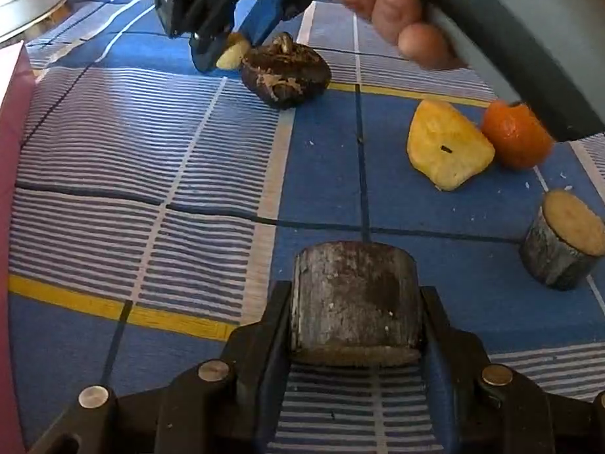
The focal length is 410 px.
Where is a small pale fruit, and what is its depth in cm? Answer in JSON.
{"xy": [449, 149], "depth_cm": 16.7}
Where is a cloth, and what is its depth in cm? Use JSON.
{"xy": [168, 196], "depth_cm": 14.6}
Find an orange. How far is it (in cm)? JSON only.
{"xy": [515, 131], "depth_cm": 17.7}
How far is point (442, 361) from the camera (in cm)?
7.9
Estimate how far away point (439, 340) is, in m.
0.086
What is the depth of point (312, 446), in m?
0.089
